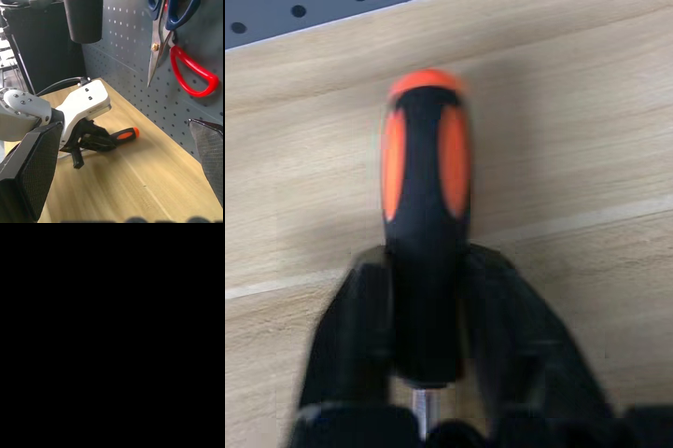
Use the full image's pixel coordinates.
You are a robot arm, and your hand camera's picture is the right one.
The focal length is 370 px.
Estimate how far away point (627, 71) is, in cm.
12.0
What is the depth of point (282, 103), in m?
0.138
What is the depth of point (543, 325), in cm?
7.0
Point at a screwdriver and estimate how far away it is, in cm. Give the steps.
Pixel: (423, 215)
Edge pixels: (389, 253), (461, 253)
Size in the image = 461 − 389 = 72 px
Physical size ≈ 1.9 cm
Depth = focal length × physical size / size in the image = 370 × 1.9 / 72 = 9.8 cm
